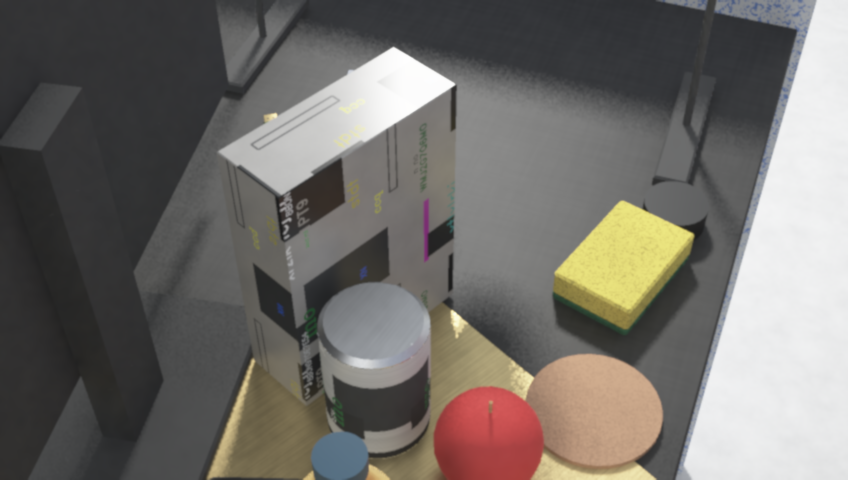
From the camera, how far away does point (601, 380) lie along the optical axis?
832 millimetres

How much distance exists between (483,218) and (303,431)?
259 mm

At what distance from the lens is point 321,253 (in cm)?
73.4

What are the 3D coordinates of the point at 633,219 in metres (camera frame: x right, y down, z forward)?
(0.171, -0.017, 0.918)

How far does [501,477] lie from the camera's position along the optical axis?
726mm

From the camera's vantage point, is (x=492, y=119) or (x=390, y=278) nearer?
(x=390, y=278)

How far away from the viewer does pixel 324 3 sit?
3.902 ft

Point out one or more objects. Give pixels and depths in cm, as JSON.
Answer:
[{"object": "box", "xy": [342, 206], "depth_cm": 72.4}, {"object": "can", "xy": [376, 366], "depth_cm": 71.2}]

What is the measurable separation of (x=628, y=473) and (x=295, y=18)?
0.608 m

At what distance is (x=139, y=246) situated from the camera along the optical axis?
0.816m

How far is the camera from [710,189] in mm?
985

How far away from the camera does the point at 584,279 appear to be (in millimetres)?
872

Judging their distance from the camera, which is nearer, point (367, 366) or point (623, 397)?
point (367, 366)

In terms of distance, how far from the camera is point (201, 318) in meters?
0.868

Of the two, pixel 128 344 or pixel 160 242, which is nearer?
pixel 128 344

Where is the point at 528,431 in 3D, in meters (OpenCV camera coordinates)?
(0.068, 0.125, 0.734)

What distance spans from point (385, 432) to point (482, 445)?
75 millimetres

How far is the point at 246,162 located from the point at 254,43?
0.454 metres
